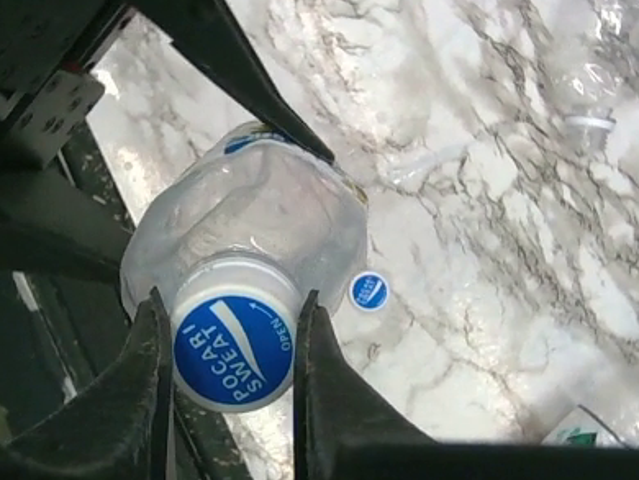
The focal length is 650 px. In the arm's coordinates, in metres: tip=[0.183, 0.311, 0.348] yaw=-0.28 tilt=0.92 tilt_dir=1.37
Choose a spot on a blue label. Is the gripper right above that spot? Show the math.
Blue label: at (233, 346)
Where the gripper would land: (314, 276)
Offset right in the picture ≈ 0.004 m
Offset up in the picture ≈ -0.002 m
Picture right, in the arm's axes = (cos(yaw), sin(yaw)) = (cos(-0.28), sin(-0.28)) = (0.961, -0.276)
Picture up, in the arm's axes = (-sin(yaw), cos(yaw)) = (0.276, 0.961)
Move = offset right · picture right + offset up · picture up = 0.004 · (0.961, -0.276) + (-0.002) · (0.276, 0.961) = (0.003, -0.003) m
New position = tip + move = (0.183, 0.311) + (0.003, -0.003) = (0.186, 0.308) m
Length of the move = √(0.003² + (-0.003)²) = 0.004 m
Lined up (within 0.02 m)? 0.004 < 0.02, so yes
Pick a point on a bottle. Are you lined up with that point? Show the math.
Bottle: at (259, 226)
Where the gripper would land: (314, 276)
Offset right in the picture ≈ 0.002 m
Offset up in the picture ≈ 0.021 m
Picture right, in the arm's axes = (cos(yaw), sin(yaw)) = (cos(-0.28), sin(-0.28)) = (0.961, -0.276)
Picture up, in the arm's axes = (-sin(yaw), cos(yaw)) = (0.276, 0.961)
Move = offset right · picture right + offset up · picture up = 0.002 · (0.961, -0.276) + 0.021 · (0.276, 0.961) = (0.008, 0.020) m
New position = tip + move = (0.183, 0.311) + (0.008, 0.020) = (0.191, 0.331) m
Length of the move = √(0.008² + 0.020²) = 0.022 m
Lined up (within 0.02 m)? 0.022 ≥ 0.02, so no
